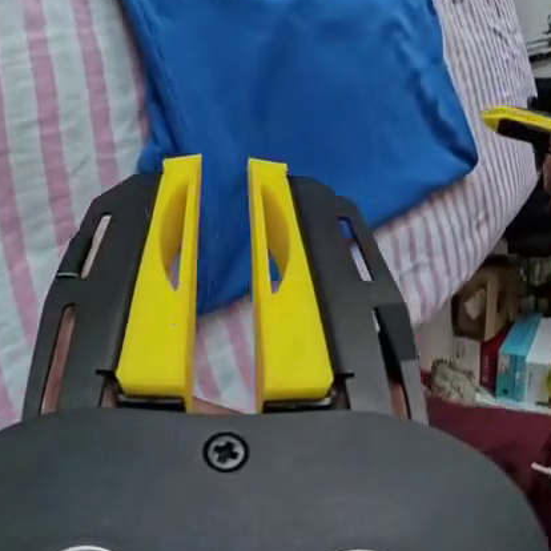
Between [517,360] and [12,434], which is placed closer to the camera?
[12,434]

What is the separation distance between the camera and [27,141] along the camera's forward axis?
210mm

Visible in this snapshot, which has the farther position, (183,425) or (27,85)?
(27,85)

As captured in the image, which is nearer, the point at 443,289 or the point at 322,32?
the point at 322,32

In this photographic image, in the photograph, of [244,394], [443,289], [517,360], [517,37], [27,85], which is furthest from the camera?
[517,360]

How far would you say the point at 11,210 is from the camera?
0.215m

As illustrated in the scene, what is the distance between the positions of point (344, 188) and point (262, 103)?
0.447 feet

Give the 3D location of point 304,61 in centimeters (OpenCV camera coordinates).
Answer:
(3.6, -21.7, 34.6)

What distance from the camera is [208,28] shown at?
27.1 cm

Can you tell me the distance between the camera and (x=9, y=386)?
0.229 m

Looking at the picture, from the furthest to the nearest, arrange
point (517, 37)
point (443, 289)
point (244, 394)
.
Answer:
point (517, 37) > point (443, 289) > point (244, 394)

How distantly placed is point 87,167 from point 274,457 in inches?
9.96

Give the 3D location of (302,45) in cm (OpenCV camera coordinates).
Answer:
(3.6, -23.5, 34.1)

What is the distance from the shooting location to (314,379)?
0.245 ft

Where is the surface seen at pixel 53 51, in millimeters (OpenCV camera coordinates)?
(-162, -157, 206)

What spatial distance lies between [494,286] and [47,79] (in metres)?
2.320

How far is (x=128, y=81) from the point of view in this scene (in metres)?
0.247

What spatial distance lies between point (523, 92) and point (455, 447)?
1210 millimetres

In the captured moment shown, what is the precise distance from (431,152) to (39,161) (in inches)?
20.39

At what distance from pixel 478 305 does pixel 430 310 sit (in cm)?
183.6

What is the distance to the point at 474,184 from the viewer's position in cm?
64.6

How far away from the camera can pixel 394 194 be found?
18.25 inches

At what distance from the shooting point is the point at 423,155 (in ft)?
1.670
